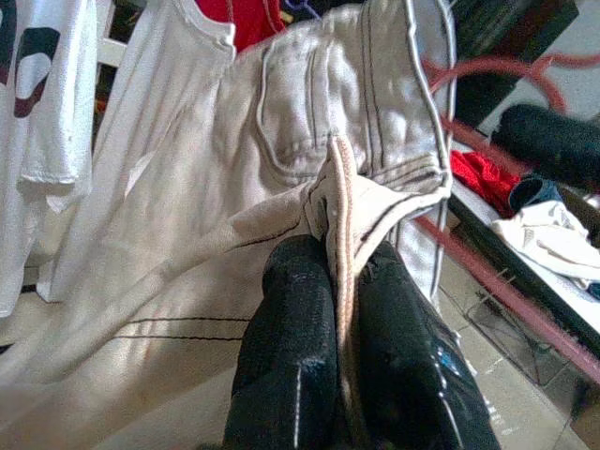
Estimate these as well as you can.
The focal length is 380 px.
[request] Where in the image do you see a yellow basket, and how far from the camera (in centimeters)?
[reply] I'd need a view that shows the yellow basket, and this one doesn't.
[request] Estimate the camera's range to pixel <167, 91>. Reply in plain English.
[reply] Somewhere near 57.8 centimetres.
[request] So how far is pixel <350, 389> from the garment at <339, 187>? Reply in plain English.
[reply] roughly 3.7 centimetres
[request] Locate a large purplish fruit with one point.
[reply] This image doesn't seem to have a large purplish fruit in it.
